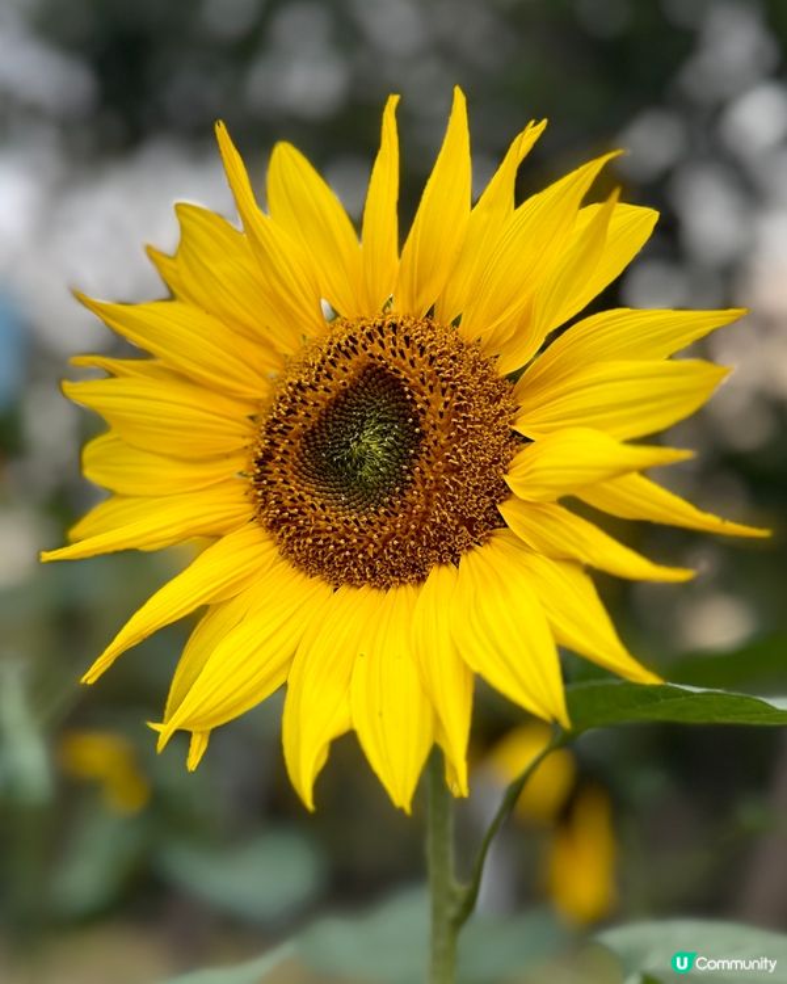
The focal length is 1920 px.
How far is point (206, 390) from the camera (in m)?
0.46
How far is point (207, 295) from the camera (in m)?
0.45
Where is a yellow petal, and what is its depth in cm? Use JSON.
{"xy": [445, 669], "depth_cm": 39.4}
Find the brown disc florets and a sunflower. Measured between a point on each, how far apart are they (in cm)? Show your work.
Brown disc florets: pixel (383, 451), depth ≈ 45.7 cm
Sunflower: pixel (390, 451), depth ≈ 45.8 cm
Gap across the image ≈ 0.2 cm
Depth gap = 45.8 - 45.7 = 0.1 cm
Total distance = √(gap across the image² + depth gap²) = √(0.2² + 0.1²) = 0.2 cm
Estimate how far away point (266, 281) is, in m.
0.45
